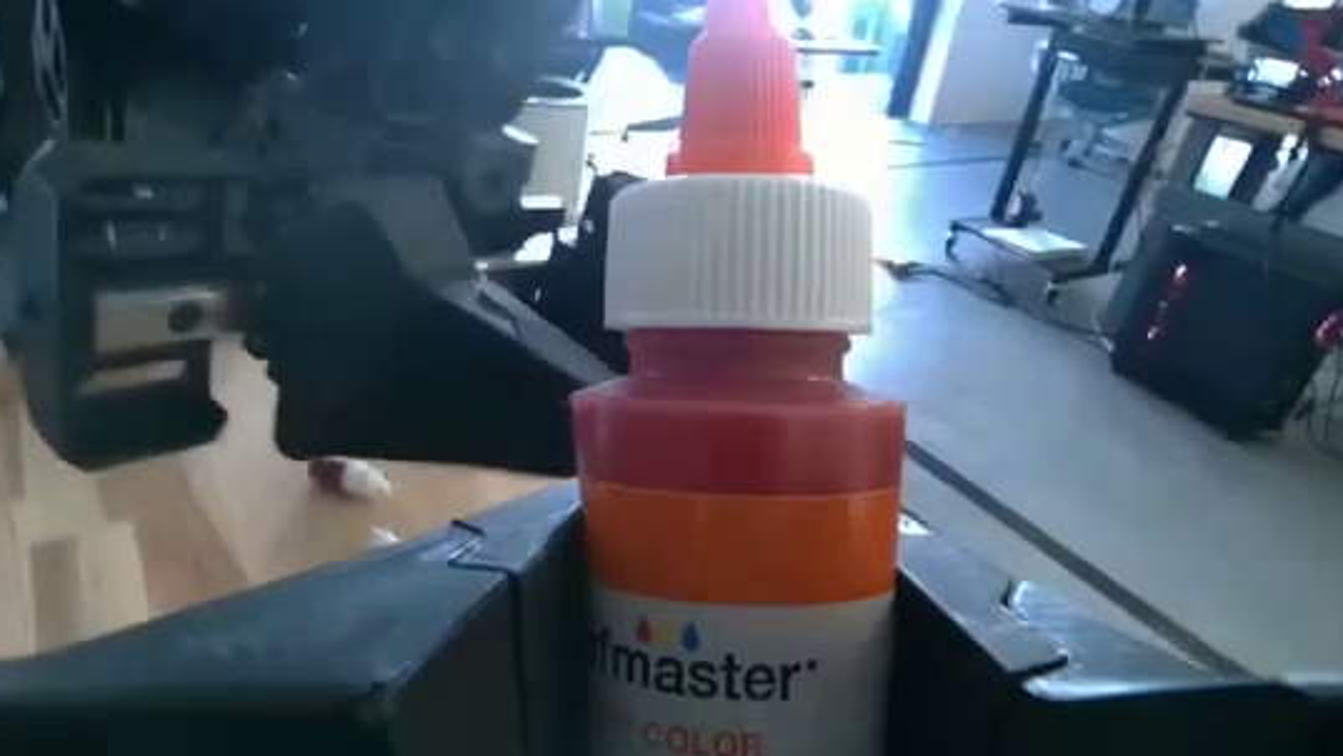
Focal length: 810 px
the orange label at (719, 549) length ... 3.0 cm
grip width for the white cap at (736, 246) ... 1.4 cm
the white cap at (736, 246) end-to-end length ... 2.6 cm
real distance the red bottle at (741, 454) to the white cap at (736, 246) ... 1.9 cm
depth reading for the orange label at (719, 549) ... 7.0 cm
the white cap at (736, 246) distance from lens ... 7.3 cm
